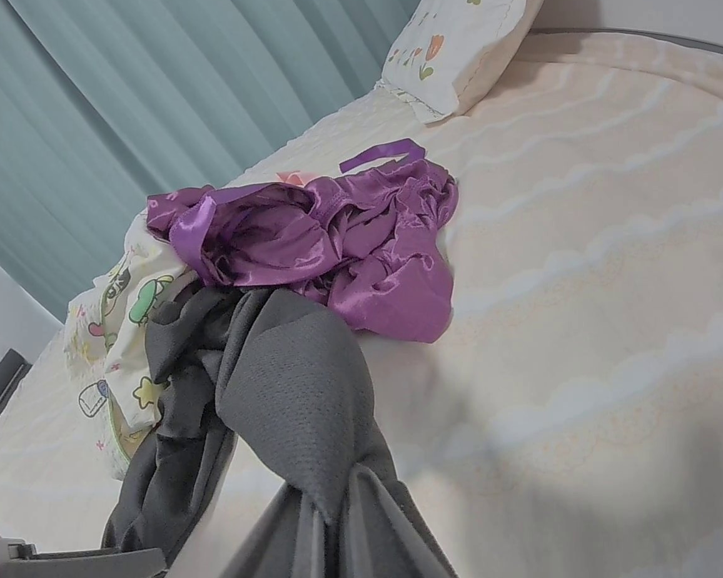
Along the camera's viewing axis, point <417, 48> is 0.559 meters out.
From the lens, point <316, 517> is about 0.065 meters away.
The estimated depth of point <495, 162> from the camera is 0.282 meters.
The 3D distance between point <610, 256> and point <99, 423> comes to 0.354 meters.
